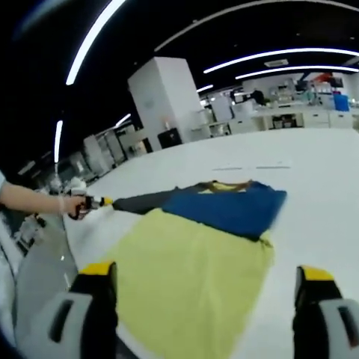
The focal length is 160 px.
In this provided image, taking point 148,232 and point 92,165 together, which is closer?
point 148,232

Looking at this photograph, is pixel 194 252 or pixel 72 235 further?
pixel 72 235

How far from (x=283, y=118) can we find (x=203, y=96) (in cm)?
314.7

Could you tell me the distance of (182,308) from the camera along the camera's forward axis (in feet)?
0.57

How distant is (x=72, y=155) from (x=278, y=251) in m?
6.54

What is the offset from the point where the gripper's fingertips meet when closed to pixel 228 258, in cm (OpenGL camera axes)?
(4.6, -6.3, -10.3)

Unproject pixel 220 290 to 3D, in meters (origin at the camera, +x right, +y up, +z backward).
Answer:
(0.054, -0.159, -0.178)

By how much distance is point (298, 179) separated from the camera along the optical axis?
319 millimetres

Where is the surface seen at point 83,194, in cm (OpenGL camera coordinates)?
(-38.4, -5.1, -53.5)

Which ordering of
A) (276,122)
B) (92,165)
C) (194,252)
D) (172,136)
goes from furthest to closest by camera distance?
(92,165)
(276,122)
(172,136)
(194,252)

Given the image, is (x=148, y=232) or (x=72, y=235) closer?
(x=148, y=232)

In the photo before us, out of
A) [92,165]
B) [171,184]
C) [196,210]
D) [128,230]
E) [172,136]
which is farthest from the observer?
[92,165]

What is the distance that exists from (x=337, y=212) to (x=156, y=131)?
10.897 feet

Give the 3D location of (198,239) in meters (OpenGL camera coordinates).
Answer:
(0.034, -0.118, -0.291)

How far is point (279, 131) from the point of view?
78.0cm

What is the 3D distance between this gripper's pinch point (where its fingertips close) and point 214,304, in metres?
0.12

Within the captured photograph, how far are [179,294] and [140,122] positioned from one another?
3.73 metres

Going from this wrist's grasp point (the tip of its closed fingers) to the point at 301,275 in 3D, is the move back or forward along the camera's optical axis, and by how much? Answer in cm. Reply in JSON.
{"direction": "back", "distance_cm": 5.9}

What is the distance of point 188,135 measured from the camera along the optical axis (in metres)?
2.96

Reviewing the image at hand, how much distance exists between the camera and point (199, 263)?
0.780 feet

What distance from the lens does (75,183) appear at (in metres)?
0.53

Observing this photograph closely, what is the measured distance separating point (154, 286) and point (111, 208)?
51.1cm

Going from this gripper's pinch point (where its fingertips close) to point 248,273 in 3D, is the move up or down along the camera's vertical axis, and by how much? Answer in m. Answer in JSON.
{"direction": "down", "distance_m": 0.072}

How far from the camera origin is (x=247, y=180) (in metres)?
0.43

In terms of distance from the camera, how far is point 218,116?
2.43 meters

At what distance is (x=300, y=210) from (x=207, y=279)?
0.21 metres

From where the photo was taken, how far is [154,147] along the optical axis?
11.389 feet
